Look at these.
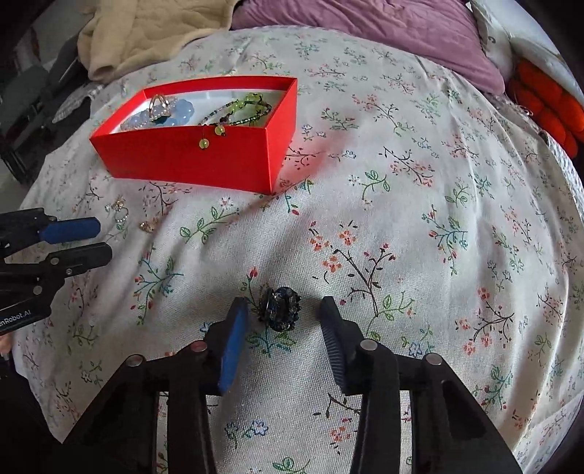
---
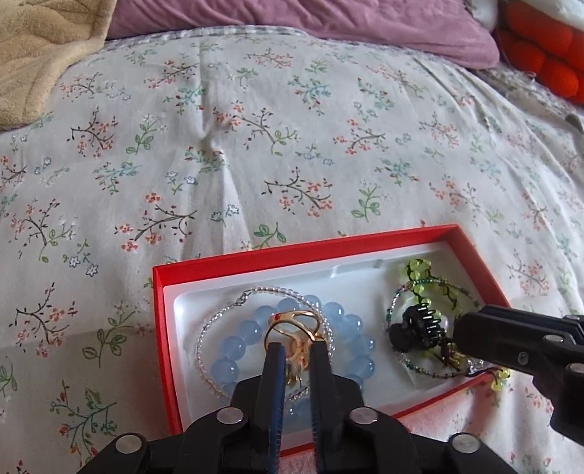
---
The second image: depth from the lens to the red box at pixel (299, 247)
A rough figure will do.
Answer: around 163 millimeters
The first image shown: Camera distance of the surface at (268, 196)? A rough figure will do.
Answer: around 163 millimeters
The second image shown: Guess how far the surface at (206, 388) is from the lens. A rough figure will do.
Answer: around 124 millimeters
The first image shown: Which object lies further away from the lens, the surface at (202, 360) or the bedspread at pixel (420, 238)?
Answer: the bedspread at pixel (420, 238)
